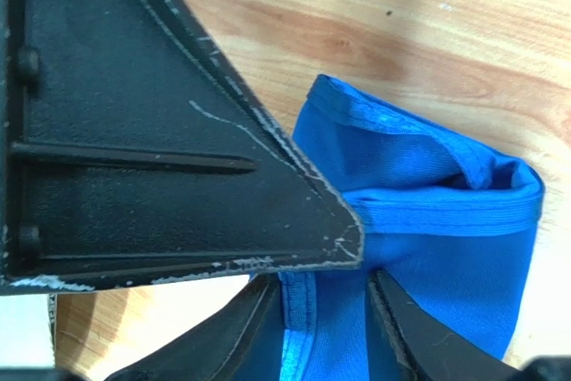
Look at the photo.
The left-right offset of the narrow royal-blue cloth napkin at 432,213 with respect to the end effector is 2.9 centimeters right.
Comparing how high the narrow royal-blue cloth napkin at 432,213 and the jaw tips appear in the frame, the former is higher.
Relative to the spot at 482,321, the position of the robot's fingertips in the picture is higher.
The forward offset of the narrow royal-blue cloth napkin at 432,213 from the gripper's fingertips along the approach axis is 0.8 centimeters.
